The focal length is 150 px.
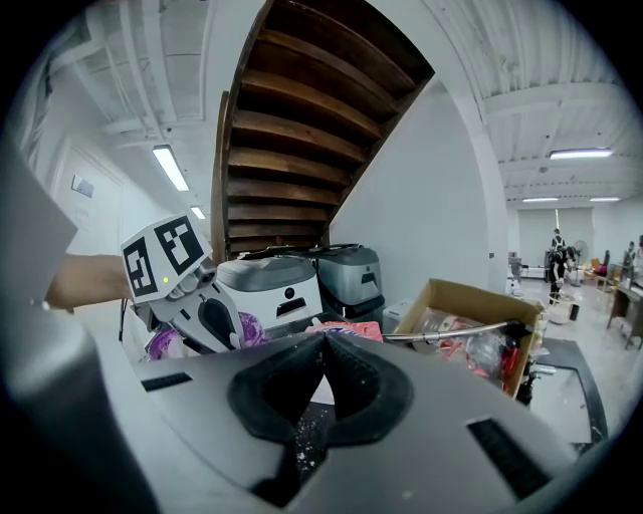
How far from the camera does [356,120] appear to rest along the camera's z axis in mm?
936

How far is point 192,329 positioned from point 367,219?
1.541m

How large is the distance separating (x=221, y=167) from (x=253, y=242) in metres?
1.062

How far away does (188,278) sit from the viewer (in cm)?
13.4

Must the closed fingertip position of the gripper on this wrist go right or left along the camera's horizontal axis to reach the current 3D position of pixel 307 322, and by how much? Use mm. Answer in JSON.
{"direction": "left", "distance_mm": 57}

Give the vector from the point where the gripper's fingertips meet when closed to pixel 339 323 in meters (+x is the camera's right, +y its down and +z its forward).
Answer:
(0.051, 0.158, 0.356)

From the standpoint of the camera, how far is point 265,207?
57.80 inches

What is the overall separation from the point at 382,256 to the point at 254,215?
4.343 feet

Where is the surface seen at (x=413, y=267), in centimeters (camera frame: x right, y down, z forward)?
(73.7, 8.0, 116.7)

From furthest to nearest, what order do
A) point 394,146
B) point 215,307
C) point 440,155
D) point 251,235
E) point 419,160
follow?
point 251,235
point 394,146
point 419,160
point 440,155
point 215,307

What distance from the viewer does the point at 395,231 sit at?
1255 mm

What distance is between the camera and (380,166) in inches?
49.07

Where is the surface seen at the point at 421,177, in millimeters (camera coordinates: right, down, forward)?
(753, -634, 990)

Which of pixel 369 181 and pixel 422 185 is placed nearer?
pixel 422 185

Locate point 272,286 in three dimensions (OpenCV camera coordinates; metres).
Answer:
(-0.228, 0.125, 0.633)

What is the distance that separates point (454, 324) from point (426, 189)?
3.170ft

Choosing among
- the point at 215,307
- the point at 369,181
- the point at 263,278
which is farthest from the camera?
the point at 369,181

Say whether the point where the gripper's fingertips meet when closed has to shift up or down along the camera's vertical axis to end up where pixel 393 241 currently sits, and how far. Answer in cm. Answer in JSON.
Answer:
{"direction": "up", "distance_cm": 20.1}

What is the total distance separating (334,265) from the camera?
1.116 metres

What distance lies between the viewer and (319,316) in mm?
577

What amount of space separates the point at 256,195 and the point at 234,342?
1.338 m

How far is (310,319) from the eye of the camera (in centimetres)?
54.9

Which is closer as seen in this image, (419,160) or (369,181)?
(419,160)

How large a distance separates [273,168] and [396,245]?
1.214 m

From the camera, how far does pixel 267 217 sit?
1.498m

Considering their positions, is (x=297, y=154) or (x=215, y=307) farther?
(x=297, y=154)

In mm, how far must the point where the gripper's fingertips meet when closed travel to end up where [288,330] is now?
428
